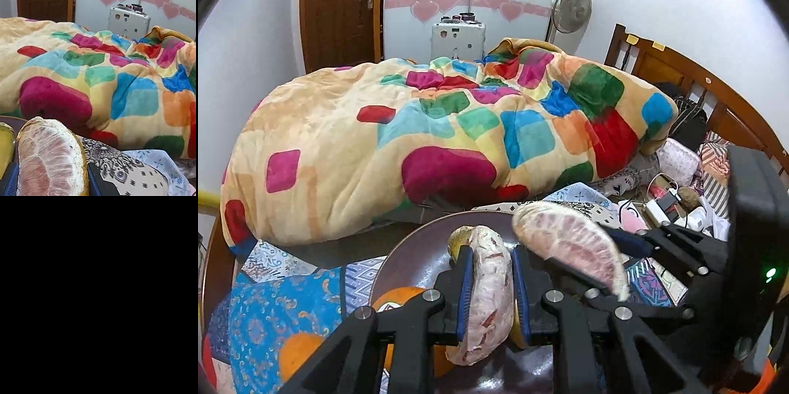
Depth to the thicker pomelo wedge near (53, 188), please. 8.7 cm
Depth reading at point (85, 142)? 23.2 cm
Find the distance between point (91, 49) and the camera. 71.8 cm
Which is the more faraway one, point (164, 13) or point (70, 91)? point (164, 13)
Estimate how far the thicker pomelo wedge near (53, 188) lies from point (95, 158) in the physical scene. 10.0 cm
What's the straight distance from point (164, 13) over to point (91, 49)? 143.3 cm
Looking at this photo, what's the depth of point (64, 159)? 10.2 cm
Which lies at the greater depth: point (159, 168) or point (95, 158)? point (159, 168)
